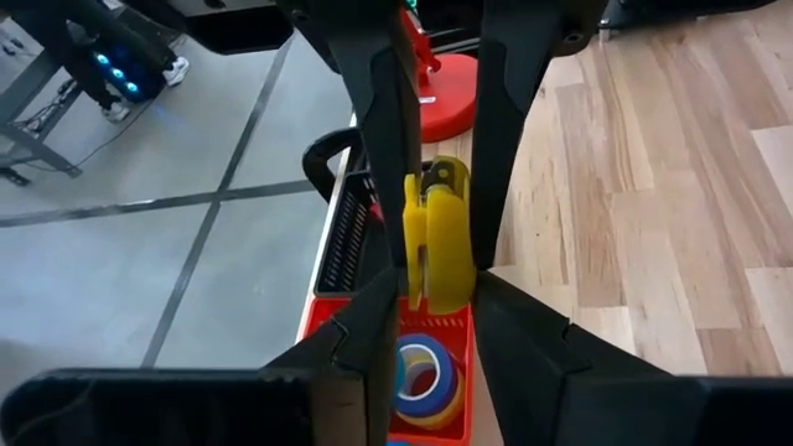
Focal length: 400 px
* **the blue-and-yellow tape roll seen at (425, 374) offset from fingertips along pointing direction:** 16.9cm
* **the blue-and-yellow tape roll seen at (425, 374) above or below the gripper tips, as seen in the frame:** below
